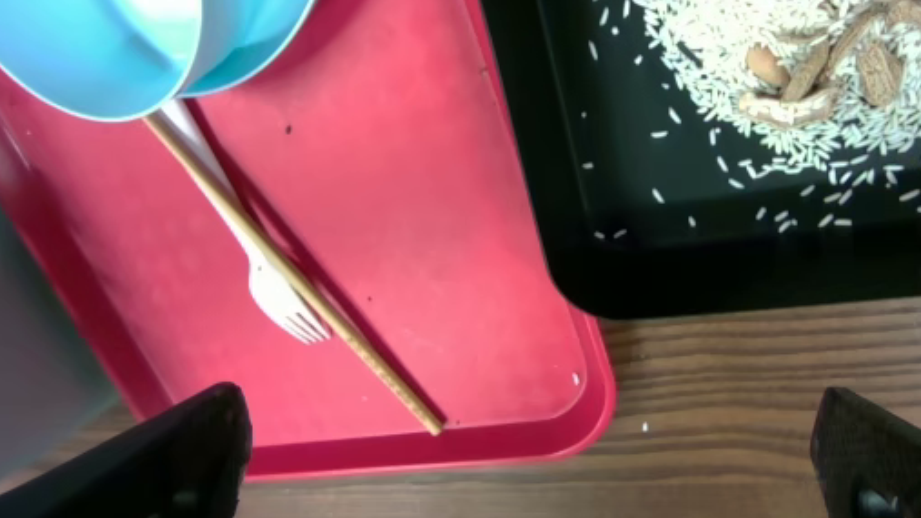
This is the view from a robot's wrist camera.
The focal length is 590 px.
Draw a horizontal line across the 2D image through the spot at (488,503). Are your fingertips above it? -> yes
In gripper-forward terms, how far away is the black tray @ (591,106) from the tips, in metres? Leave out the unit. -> 0.16
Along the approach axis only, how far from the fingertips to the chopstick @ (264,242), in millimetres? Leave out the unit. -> 180
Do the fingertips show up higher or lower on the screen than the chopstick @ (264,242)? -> lower
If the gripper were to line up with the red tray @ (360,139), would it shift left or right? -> left
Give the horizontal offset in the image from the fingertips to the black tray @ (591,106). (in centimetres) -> 2 to the right
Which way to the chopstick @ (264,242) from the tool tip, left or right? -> left
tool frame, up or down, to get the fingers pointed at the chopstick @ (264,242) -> down
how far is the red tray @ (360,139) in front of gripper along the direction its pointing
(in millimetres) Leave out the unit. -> 178
